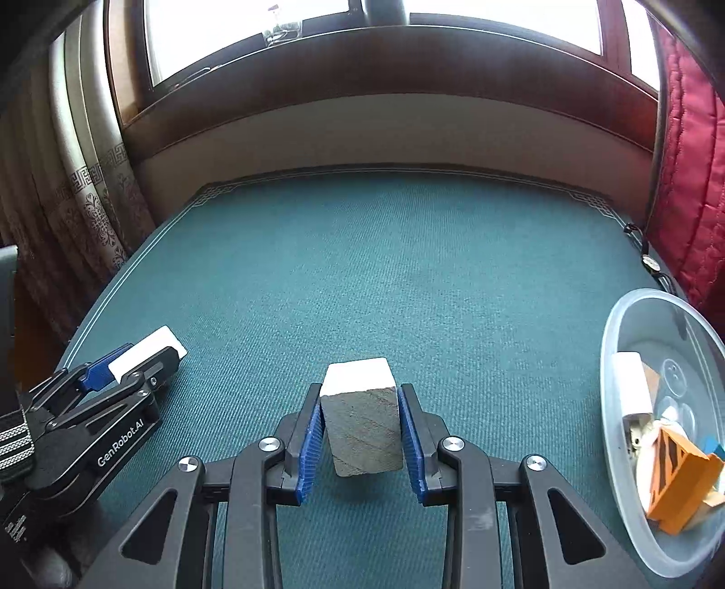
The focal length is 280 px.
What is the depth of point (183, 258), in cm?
28.6
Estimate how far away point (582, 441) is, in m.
0.12
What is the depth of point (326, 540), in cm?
10.6
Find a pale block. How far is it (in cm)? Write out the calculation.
Location: (358, 397)
Edge pixels: (325, 421), (398, 412)
Apparent size = √((398 - 325)² + (421 - 412)²) = 74 px
True size ≈ 2.9 cm
Distance = focal length × true size / apparent size = 280 × 2.9 / 74 = 11.0 cm
